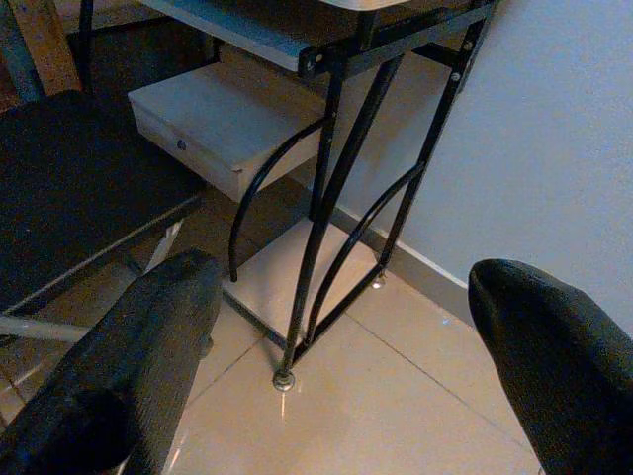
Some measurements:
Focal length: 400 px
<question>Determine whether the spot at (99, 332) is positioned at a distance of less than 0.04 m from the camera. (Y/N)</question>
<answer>N.</answer>
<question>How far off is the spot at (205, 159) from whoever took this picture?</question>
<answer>About 0.706 m.</answer>
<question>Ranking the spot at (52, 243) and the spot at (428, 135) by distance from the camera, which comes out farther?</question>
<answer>The spot at (428, 135).</answer>
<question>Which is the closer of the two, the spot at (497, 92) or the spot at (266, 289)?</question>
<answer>The spot at (497, 92).</answer>
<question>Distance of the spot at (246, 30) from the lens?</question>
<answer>About 0.423 m.</answer>
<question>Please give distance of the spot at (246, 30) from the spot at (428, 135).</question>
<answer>About 0.376 m.</answer>
